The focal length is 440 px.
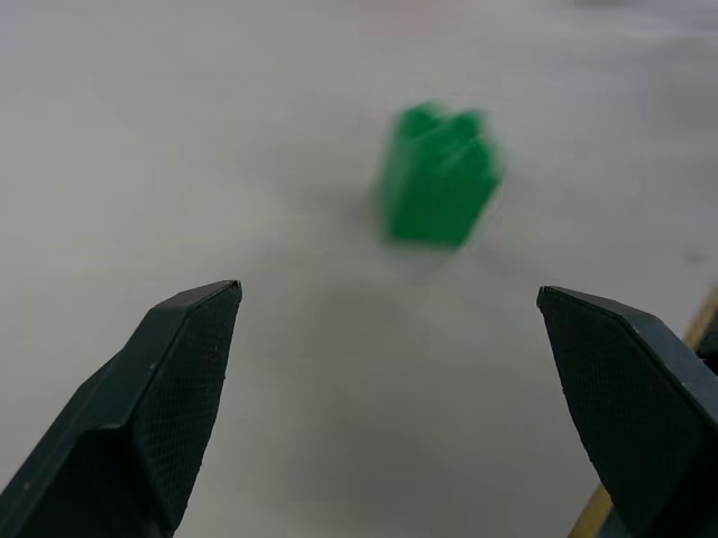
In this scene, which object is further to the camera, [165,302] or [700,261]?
[700,261]

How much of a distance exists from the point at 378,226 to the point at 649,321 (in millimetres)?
118

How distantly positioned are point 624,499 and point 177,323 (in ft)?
0.250

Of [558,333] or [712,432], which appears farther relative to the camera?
[558,333]

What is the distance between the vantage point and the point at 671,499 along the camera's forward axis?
61 mm

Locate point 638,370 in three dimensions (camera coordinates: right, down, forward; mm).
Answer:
(43, 15, 67)

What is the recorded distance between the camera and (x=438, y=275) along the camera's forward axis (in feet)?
0.558

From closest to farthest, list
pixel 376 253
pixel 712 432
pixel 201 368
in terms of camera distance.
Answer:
pixel 712 432 < pixel 201 368 < pixel 376 253

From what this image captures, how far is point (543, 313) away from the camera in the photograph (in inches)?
4.04

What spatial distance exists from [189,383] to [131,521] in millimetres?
20

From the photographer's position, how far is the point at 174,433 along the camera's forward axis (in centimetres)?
6.6

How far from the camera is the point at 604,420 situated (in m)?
0.075

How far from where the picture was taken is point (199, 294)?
0.085m

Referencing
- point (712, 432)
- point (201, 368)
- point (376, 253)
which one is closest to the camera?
point (712, 432)

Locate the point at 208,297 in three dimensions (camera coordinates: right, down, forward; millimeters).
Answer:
(-28, 5, 81)

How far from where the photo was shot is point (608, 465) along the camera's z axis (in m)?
0.074

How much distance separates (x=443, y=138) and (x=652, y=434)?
121mm

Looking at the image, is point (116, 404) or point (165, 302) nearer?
point (116, 404)

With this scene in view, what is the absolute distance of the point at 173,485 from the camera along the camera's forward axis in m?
0.066

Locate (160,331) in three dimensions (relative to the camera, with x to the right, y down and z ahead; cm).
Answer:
(-3.1, 0.9, 6.9)

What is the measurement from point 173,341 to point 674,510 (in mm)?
76

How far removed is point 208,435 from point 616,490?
0.071 m

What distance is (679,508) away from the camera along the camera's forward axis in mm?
60
